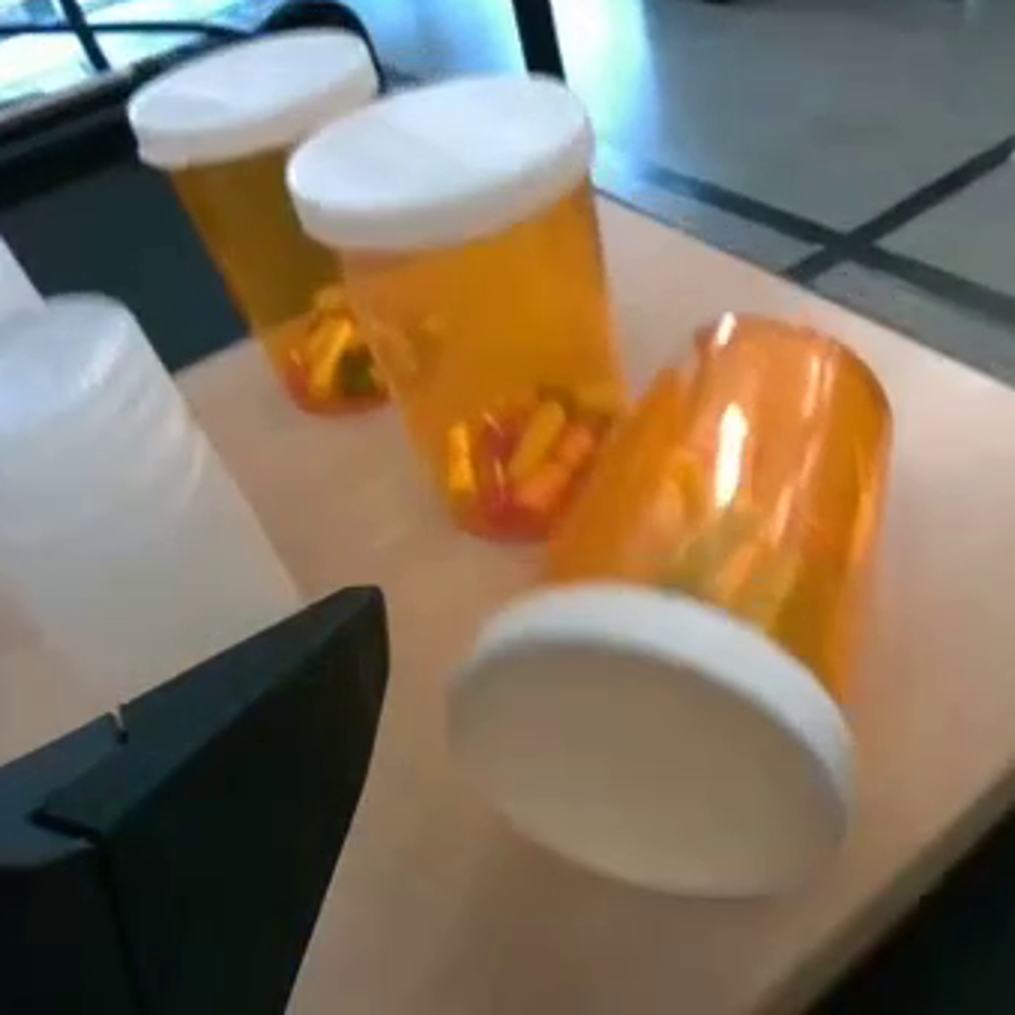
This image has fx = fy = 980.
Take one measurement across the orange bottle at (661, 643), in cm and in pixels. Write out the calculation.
Real size ≈ 7.5 cm
Opposite edges: (636, 880), (694, 338)
Size in the image = sqrt((694 - 636)^2 + (880 - 338)^2) = 545 px
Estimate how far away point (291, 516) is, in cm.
18.7
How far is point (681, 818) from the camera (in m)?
0.111
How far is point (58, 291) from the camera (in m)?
0.373
